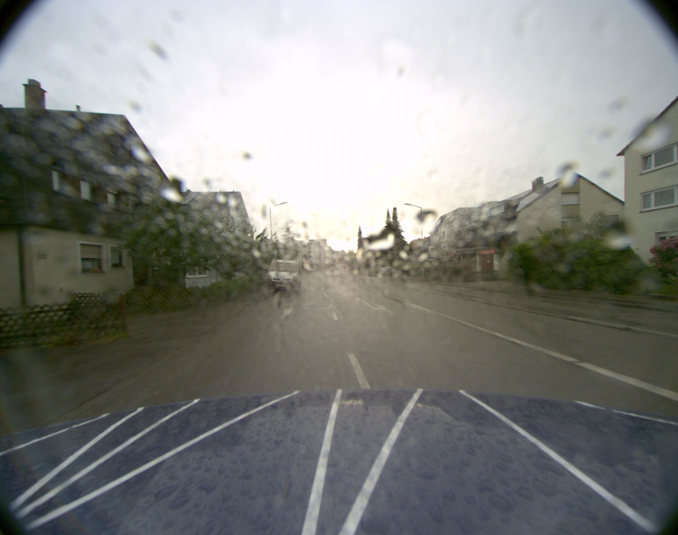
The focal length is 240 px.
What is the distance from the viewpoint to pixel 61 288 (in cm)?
875

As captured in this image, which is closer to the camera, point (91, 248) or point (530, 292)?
point (91, 248)

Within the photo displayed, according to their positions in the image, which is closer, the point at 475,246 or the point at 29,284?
the point at 29,284

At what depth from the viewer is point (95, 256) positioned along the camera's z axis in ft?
33.7

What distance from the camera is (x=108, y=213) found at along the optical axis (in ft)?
35.0

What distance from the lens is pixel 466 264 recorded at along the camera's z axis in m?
29.7

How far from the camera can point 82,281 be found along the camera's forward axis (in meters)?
9.60

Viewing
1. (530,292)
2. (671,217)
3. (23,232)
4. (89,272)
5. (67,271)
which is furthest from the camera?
(671,217)

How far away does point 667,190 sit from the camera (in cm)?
1565

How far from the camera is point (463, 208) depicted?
145 ft

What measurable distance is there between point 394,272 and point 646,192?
1007 inches

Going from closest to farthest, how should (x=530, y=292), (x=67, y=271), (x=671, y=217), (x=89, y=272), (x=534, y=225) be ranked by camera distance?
1. (x=67, y=271)
2. (x=89, y=272)
3. (x=530, y=292)
4. (x=671, y=217)
5. (x=534, y=225)

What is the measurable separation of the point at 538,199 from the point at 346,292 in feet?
79.9

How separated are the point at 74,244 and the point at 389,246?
196ft

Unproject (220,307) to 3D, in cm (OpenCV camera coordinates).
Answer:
(-512, 159, 1019)

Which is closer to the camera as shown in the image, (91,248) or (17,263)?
(17,263)

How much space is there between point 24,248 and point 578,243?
73.9ft

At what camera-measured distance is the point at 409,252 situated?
72.4 meters

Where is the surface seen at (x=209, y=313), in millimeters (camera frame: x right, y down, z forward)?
(-4870, 1603, 8846)

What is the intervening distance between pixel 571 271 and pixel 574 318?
2.28 meters

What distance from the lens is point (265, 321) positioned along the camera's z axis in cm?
776

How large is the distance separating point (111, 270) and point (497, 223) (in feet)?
116

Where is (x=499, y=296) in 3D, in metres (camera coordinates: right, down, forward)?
(8.27, 1.38, 12.35)
